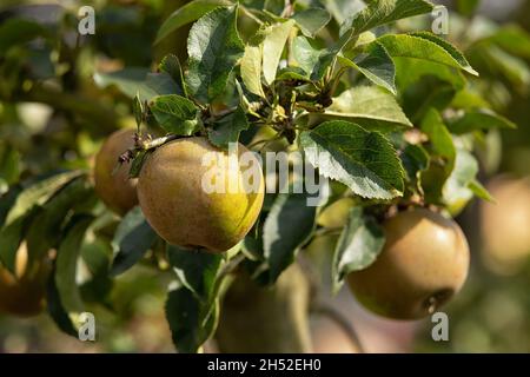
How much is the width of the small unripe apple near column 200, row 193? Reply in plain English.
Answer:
A grasp on the small unripe apple near column 200, row 193 requires a jaw opening of about 66 mm.
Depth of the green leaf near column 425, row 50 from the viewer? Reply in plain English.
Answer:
The green leaf near column 425, row 50 lies at roughly 828 mm from the camera.
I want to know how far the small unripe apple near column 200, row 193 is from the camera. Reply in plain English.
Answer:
Relative to the camera, the small unripe apple near column 200, row 193 sits at a depth of 765 mm.
